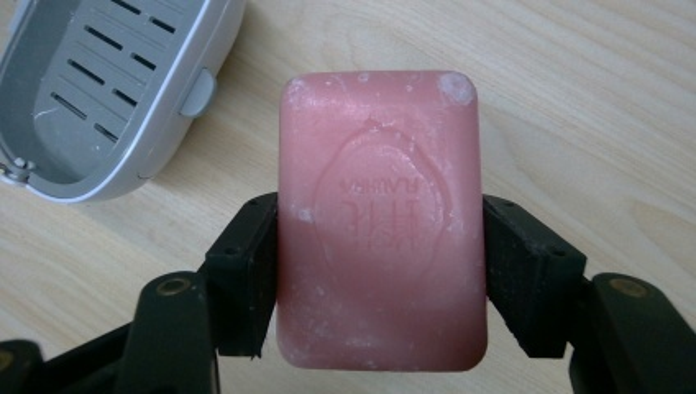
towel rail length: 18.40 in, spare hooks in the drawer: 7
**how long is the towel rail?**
the towel rail is 18.40 in long.

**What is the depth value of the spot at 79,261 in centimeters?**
Roughly 19 cm.

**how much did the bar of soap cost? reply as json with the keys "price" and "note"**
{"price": null, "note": "can't tell the price from the photo"}

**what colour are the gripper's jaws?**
black

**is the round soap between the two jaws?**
yes, but it's rectangular, not round

